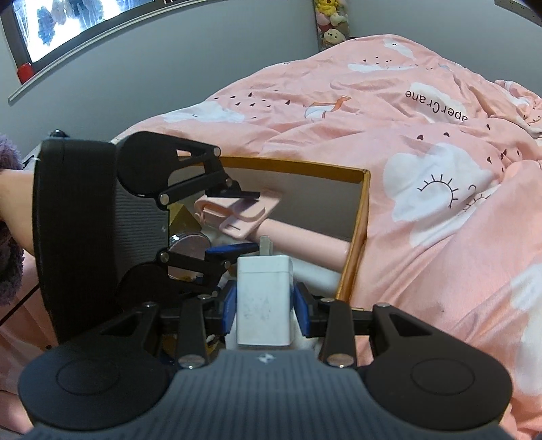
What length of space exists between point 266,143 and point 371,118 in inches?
8.96

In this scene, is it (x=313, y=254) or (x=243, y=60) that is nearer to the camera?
(x=313, y=254)

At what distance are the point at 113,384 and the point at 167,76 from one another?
1552mm

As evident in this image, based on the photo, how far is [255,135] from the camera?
414mm

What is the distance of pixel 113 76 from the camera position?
3.165 feet

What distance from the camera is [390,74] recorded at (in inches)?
19.52

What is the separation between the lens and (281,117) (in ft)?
1.577

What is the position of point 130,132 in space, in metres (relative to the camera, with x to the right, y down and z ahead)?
(-0.274, -0.191, 0.426)

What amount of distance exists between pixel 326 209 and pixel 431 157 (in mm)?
164

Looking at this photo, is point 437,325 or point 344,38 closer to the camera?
point 437,325

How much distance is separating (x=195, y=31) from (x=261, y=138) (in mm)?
1307

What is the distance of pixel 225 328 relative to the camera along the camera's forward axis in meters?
0.091

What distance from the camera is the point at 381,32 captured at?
1384 millimetres

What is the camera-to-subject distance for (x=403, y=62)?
661 millimetres

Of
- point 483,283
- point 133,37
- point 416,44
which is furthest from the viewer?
point 133,37

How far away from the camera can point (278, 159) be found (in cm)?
22.0

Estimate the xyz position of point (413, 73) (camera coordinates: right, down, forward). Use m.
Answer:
(0.368, -0.393, 0.472)

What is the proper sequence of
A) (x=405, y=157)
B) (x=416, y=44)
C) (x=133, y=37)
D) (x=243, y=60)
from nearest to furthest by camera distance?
(x=405, y=157), (x=416, y=44), (x=133, y=37), (x=243, y=60)

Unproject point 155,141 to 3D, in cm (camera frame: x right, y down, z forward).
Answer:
(-6.2, -4.8, 12.5)

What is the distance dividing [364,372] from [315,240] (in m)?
0.160

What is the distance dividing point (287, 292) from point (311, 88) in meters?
0.577

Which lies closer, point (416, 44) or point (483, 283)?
point (483, 283)

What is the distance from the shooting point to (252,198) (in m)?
0.238
